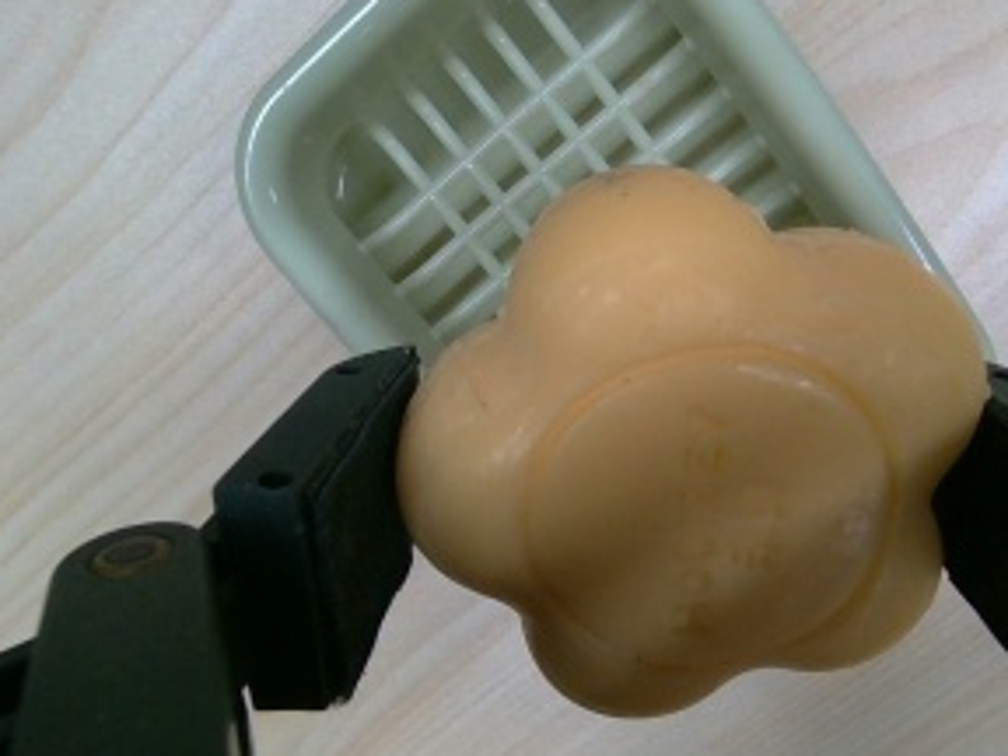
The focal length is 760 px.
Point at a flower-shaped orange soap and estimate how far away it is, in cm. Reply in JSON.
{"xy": [684, 435], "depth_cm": 7.4}
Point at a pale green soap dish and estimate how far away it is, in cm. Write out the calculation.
Position in the image: (474, 92)
Edge pixels: (243, 188), (841, 117)
Size in pixels = √((841 − 243)² + (188 − 117)²) = 602 px
Real size ≈ 9.9 cm
Depth = focal length × real size ÷ size in pixels = 760 × 9.9 ÷ 602 = 12.5 cm
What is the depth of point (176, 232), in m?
0.157
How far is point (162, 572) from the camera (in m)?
0.067
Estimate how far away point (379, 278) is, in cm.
13.6
